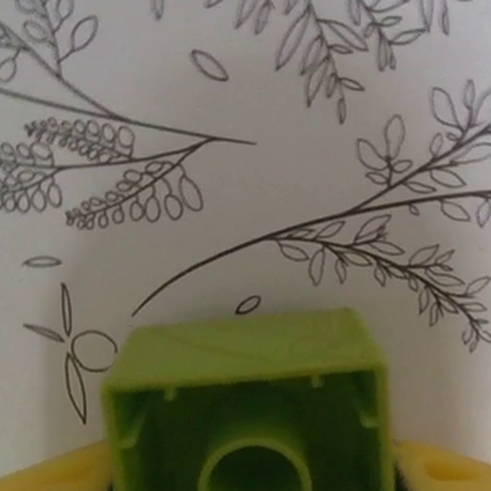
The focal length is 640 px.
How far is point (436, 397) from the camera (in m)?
0.094
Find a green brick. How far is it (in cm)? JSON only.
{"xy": [247, 423], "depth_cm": 7.5}
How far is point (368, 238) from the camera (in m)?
0.090
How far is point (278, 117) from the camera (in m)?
0.087
